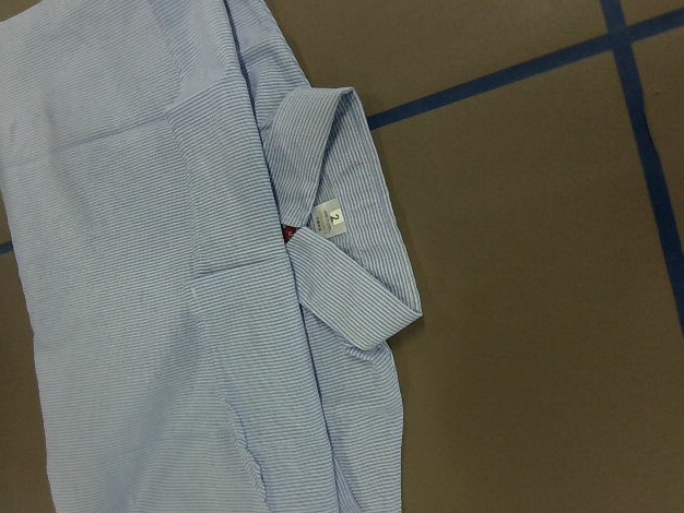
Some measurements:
The distance between the camera and the spot at pixel (334, 33) comes out to 0.353 metres.
distance from the spot at pixel (631, 481) to the spot at pixel (230, 259) is roughly 0.293 metres
The spot at pixel (111, 185) lies at roughly 0.419 metres from the camera.
The camera depth at the spot at pixel (631, 481) is 0.290 metres.
From where the picture was taken, the spot at pixel (94, 209) is about 0.424 metres away.
From the viewpoint of this photo, the spot at pixel (338, 313) is 0.342 metres away.
